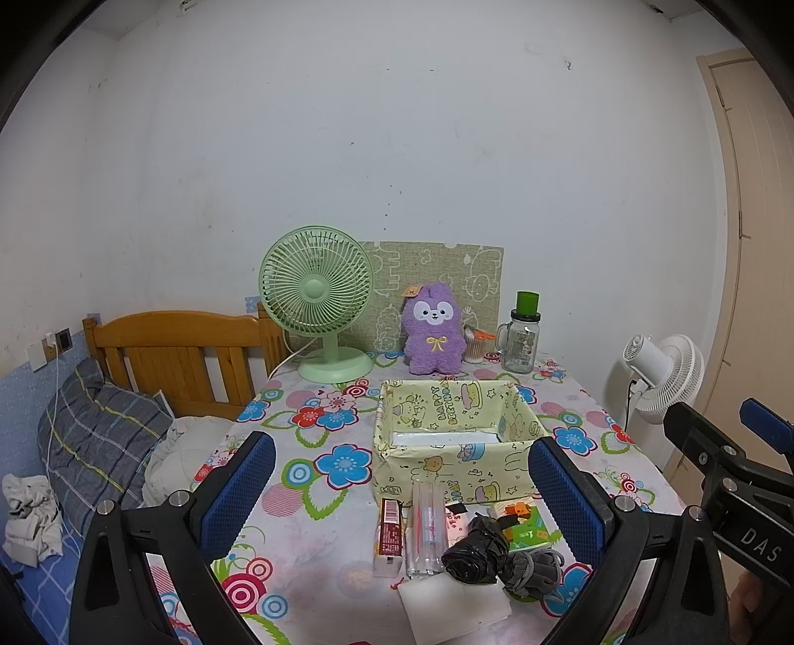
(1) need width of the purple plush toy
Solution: 12.5 centimetres.
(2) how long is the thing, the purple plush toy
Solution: 21.2 centimetres.
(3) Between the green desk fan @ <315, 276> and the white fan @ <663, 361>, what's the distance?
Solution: 92.5 centimetres.
